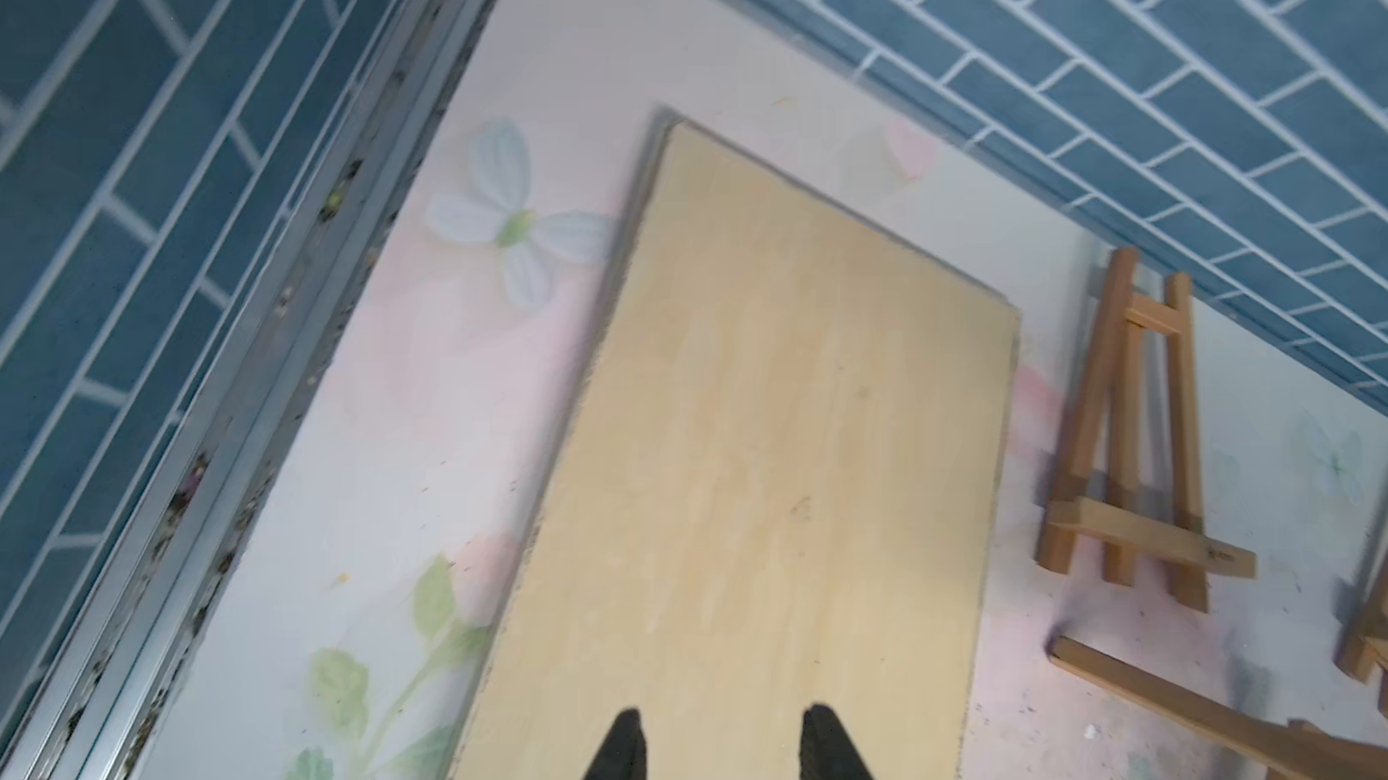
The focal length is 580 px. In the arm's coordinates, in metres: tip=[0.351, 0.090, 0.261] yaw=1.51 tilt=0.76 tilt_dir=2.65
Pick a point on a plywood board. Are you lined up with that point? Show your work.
Plywood board: at (752, 572)
Going straight down, the gripper lands at: (560, 576)
Offset right in the picture ≈ 0.114 m
Offset up in the picture ≈ -0.002 m
Picture right, in the arm's axes = (cos(yaw), sin(yaw)) = (cos(1.51), sin(1.51)) = (0.061, 0.998)
Picture up, in the arm's axes = (-sin(yaw), cos(yaw)) = (-0.998, 0.061)
Move = offset right × picture right + offset up × picture up = 0.114 × (0.061, 0.998) + (-0.002) × (-0.998, 0.061) = (0.009, 0.114) m
Goal = tip + move = (0.351, 0.090) + (0.009, 0.114) = (0.360, 0.204) m
Distance to move = √(0.009² + 0.114²) = 0.114 m
Lined up (within 0.02 m)? 0.114 ≥ 0.02, so no
